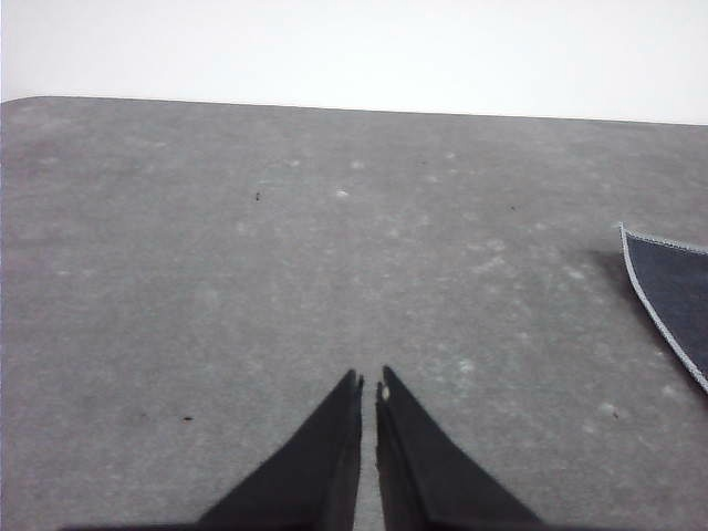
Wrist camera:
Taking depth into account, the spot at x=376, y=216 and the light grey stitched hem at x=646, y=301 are 22.0 cm apart.
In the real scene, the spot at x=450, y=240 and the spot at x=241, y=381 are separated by 21.6 cm, point to point.
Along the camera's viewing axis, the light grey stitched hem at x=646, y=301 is 35.0 cm out.
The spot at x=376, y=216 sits 44.6 cm from the camera.
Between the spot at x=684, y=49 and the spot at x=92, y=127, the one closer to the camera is the spot at x=92, y=127.
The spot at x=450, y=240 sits 41.8 cm from the camera.
